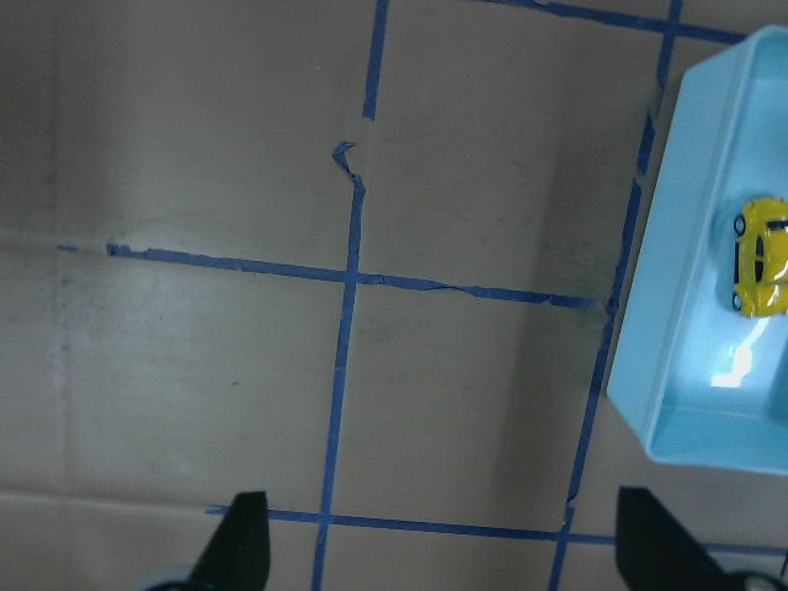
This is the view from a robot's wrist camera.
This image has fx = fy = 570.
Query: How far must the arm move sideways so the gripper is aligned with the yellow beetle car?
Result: right 290 millimetres
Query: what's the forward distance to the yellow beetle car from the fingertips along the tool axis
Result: 319 millimetres
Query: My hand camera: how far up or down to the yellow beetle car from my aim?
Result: up 90 millimetres
